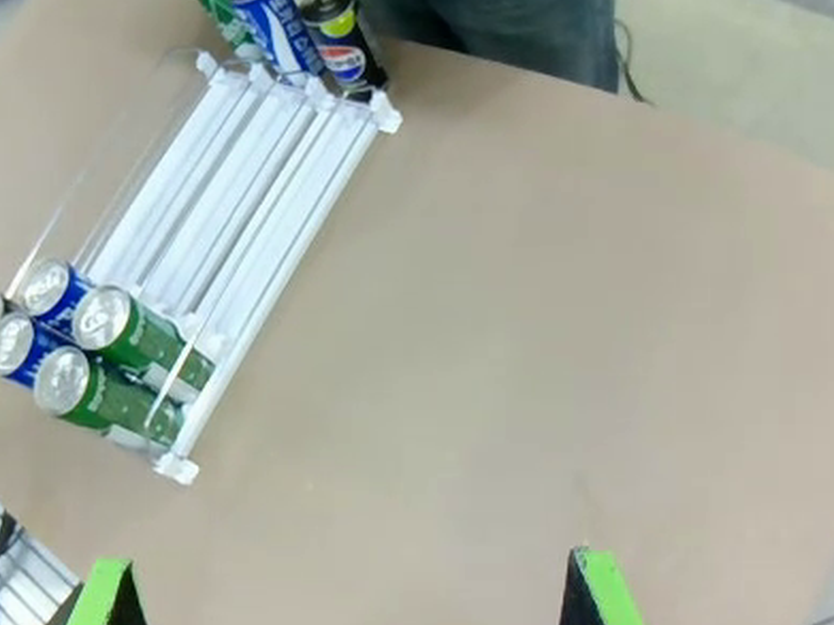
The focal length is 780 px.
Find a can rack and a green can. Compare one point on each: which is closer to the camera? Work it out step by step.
Can rack: at (205, 231), depth ≈ 71.7 cm
Green can: at (77, 391), depth ≈ 52.6 cm
Comparison: 52.6 < 71.7
Closer to the camera: green can
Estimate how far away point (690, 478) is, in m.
0.503
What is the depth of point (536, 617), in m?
0.504
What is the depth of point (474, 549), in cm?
53.6
